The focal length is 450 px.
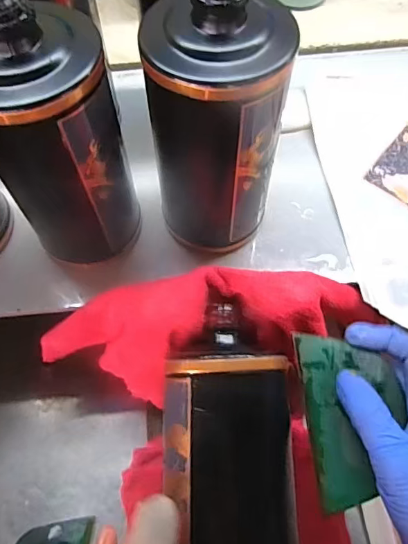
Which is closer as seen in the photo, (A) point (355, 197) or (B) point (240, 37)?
(B) point (240, 37)

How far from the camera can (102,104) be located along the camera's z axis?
23.5 centimetres

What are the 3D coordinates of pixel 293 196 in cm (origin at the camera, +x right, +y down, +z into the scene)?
(7.3, -6.3, 36.4)

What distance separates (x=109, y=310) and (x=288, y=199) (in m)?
0.17

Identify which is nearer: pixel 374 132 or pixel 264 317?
pixel 264 317

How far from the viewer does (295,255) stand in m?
0.35

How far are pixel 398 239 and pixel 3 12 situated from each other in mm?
302

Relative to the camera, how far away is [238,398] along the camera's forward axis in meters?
0.28

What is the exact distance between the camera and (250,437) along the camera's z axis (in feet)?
0.91

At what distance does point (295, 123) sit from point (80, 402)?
0.31 m

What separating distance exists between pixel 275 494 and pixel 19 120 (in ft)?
0.81

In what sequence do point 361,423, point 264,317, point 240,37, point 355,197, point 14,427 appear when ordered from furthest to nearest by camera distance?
point 14,427
point 355,197
point 264,317
point 361,423
point 240,37

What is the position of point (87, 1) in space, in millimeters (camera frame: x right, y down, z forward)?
(-81, -187, 288)

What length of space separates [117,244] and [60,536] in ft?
0.74

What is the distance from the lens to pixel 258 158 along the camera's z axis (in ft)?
0.84

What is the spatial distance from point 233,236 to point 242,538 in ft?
0.59

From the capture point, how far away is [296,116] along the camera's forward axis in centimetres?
38.9

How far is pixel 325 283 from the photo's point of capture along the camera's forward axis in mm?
319

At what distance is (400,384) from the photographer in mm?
285

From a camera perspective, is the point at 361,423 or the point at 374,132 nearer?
the point at 361,423

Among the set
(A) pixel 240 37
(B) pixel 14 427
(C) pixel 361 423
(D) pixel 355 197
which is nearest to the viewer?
(A) pixel 240 37

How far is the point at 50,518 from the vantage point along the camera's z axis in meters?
0.37

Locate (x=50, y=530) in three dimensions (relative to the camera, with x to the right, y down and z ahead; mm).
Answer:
(-117, 194, 366)
